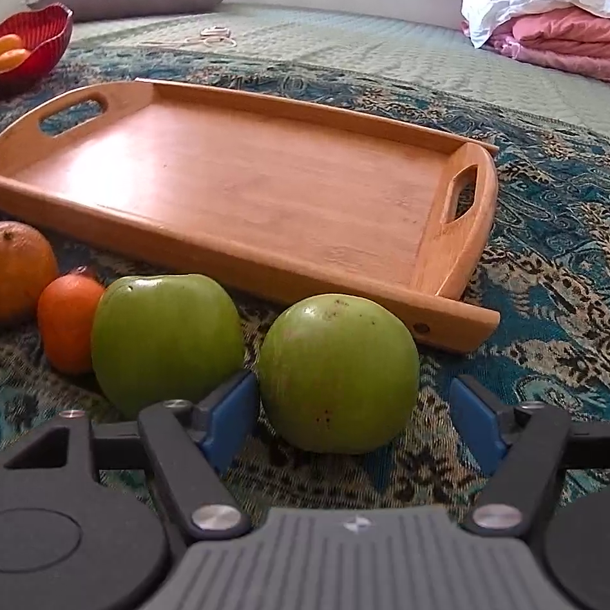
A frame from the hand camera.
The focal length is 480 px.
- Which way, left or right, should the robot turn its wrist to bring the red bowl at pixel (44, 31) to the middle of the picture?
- Left
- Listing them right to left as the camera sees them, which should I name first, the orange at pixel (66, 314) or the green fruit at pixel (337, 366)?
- The green fruit
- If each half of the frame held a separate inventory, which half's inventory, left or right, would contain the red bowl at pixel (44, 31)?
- Left
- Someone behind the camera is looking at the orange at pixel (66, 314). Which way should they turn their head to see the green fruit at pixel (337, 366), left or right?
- Right
